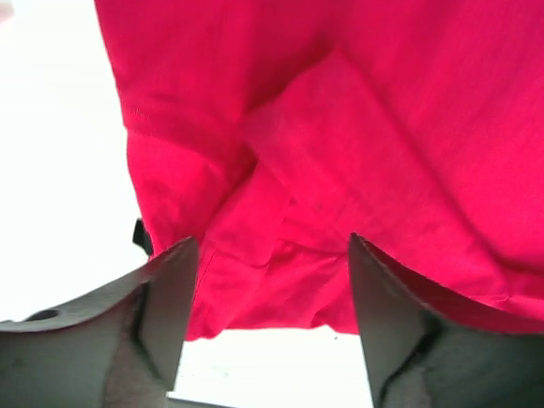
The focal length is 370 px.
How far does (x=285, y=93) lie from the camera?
170 millimetres

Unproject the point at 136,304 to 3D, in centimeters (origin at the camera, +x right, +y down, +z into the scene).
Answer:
(-3.1, 2.3, 8.4)

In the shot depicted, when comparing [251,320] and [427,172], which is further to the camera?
[251,320]

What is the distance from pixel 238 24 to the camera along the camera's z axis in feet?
0.517

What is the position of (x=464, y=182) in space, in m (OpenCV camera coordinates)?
(0.103, -0.012, 0.194)

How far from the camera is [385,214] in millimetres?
212

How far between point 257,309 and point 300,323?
0.033 m

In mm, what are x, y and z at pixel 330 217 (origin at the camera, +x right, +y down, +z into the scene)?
(34, 8, 216)

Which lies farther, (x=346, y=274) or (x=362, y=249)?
(x=346, y=274)

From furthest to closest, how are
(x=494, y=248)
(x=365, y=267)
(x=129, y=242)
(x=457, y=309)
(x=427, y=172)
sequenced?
(x=129, y=242)
(x=494, y=248)
(x=427, y=172)
(x=365, y=267)
(x=457, y=309)

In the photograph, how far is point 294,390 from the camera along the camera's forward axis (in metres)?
0.365

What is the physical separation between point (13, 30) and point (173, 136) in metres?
0.085

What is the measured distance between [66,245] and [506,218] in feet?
0.932

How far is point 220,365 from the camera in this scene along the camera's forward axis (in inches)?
13.65

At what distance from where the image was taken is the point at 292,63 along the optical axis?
16.6 cm

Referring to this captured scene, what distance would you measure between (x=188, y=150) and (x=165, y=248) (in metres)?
0.069

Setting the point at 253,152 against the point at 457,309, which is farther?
the point at 253,152

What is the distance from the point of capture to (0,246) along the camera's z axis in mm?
266

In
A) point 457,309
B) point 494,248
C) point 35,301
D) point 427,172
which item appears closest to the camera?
point 457,309

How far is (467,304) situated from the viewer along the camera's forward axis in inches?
3.12

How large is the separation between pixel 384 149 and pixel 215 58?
9.3 centimetres

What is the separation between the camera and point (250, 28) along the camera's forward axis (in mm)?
158

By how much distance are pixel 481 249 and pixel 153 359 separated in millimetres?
203
